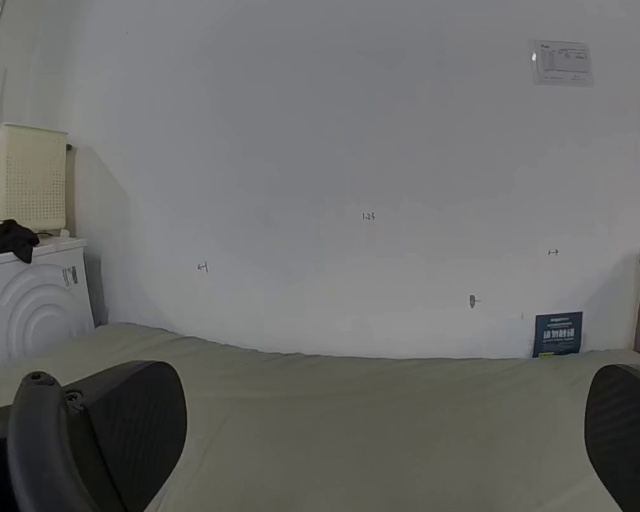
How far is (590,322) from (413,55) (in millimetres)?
1102

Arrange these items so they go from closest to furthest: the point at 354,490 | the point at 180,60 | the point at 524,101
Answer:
the point at 354,490
the point at 524,101
the point at 180,60

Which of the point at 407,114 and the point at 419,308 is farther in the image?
the point at 419,308

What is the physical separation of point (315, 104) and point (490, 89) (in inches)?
22.86

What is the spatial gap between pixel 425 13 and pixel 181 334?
5.039 feet

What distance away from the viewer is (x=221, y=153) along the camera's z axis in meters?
1.25

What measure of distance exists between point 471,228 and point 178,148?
3.658ft

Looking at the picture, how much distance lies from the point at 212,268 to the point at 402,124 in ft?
2.82

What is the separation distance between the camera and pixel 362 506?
0.54m

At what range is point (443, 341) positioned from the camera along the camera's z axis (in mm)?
1137

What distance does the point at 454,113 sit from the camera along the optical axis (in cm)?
100.3

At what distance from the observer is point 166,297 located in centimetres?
143.4

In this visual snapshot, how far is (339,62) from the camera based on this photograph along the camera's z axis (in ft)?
3.53

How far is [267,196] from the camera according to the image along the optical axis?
4.022 feet

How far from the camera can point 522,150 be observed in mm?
961

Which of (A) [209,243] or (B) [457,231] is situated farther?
(A) [209,243]

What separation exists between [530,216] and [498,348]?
0.46 metres

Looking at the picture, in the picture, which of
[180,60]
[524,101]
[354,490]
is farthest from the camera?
[180,60]

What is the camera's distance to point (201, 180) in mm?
1295

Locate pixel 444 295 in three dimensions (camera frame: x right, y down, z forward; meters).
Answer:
(0.397, 0.135, 1.111)

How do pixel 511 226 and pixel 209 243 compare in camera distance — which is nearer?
pixel 511 226

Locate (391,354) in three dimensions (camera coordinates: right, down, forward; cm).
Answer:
(23.5, 34.3, 119.3)

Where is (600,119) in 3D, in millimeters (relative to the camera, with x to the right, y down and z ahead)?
(911, -423, 859)
